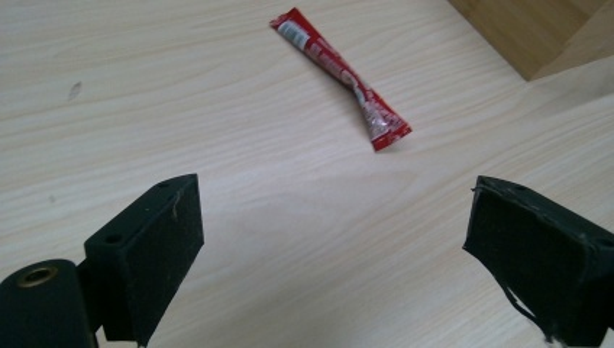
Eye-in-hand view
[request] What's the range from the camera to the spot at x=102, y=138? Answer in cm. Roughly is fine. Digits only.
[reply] 20
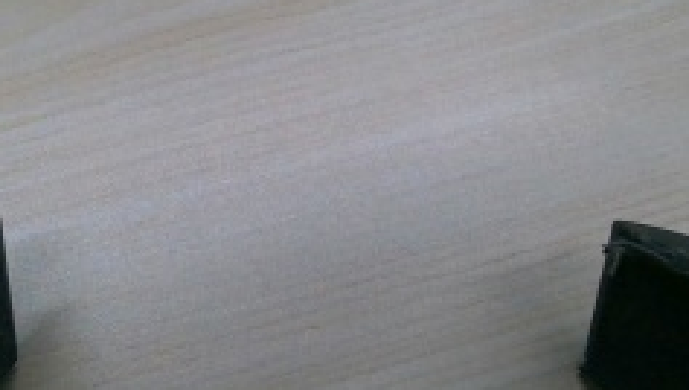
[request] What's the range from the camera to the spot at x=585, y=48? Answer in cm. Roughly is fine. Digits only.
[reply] 14
